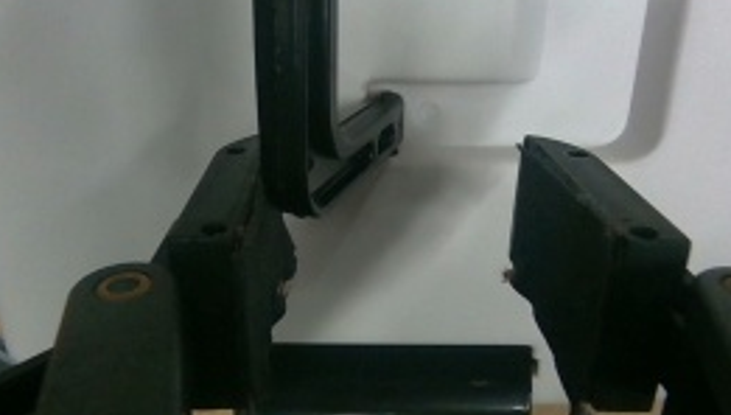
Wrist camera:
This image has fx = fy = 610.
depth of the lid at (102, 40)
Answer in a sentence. It's roughly 11.6 centimetres from the lens.
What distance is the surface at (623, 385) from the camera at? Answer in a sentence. I'd say 7.8 centimetres.
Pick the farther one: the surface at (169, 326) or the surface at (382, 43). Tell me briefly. the surface at (382, 43)
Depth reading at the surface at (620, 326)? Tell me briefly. Roughly 7.5 centimetres from the viewpoint.
